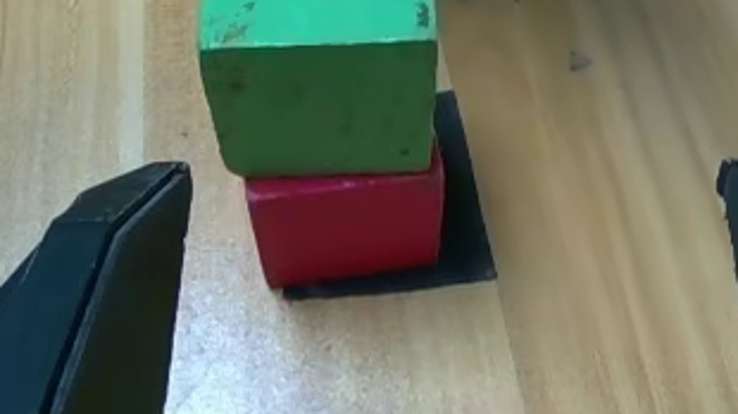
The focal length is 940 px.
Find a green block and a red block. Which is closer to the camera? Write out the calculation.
Green block: at (317, 22), depth ≈ 15.4 cm
Red block: at (348, 215), depth ≈ 18.8 cm
Compare the depths: 15.4 < 18.8
Closer: green block
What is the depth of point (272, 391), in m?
0.197
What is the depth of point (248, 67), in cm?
15.5
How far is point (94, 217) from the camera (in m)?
0.101
